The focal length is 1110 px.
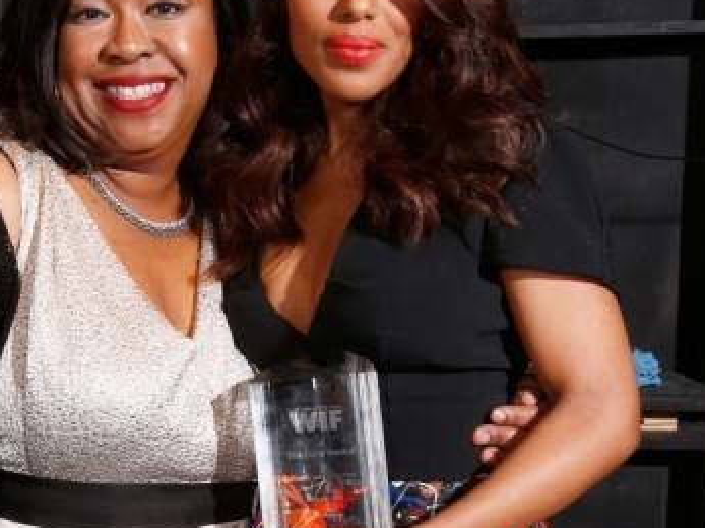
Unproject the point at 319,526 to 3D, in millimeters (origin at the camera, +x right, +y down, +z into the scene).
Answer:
(-36, 299, 1246)

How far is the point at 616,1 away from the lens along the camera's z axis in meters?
2.22

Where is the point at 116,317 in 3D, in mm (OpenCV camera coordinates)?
(-288, 65, 1341)

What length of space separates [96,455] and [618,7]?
141cm

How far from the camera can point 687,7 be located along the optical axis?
7.27ft

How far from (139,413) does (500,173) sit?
51 centimetres

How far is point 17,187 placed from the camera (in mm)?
1362

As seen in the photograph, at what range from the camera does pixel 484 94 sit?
1333 mm

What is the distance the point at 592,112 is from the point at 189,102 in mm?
1009

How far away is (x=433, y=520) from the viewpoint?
3.92 ft

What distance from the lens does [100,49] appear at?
1394 millimetres

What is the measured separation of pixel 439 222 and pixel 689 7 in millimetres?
1146

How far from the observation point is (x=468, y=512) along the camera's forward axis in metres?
1.19

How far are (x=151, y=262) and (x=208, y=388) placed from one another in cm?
20

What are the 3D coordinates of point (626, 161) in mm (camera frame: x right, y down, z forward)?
(530, -197, 2232)

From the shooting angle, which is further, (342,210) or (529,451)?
(342,210)

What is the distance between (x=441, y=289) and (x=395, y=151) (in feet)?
0.58

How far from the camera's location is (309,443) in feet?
4.07

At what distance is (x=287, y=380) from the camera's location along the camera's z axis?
1.25 metres
